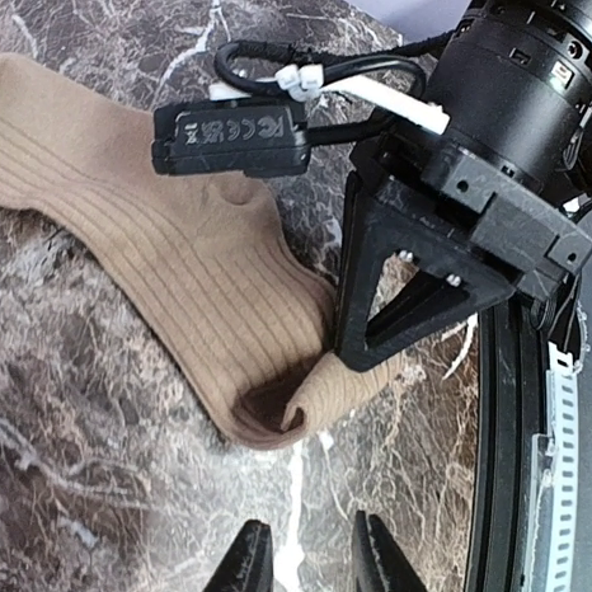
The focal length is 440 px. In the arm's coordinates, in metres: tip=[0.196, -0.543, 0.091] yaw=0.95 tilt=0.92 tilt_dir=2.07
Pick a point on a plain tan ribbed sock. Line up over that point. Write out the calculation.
Plain tan ribbed sock: at (193, 248)
Where the gripper would land: (216, 509)
Offset right in the image ≈ -0.017 m
Offset up in the image ≈ 0.103 m
Image right, in the arm's axes = (cos(yaw), sin(yaw)) = (cos(0.95), sin(0.95)) = (0.582, 0.813)
Image up, in the arm's axes = (-sin(yaw), cos(yaw)) = (-0.813, 0.582)
Move = offset right * image right + offset up * image up = -0.017 * (0.582, 0.813) + 0.103 * (-0.813, 0.582) = (-0.094, 0.046) m
Goal = tip + move = (0.196, -0.543) + (-0.094, 0.046) = (0.102, -0.497) m
Length of the move = sqrt((-0.094)^2 + 0.046^2) = 0.105 m
Lined up before moving (within 0.02 m)? 0.105 >= 0.02, so no
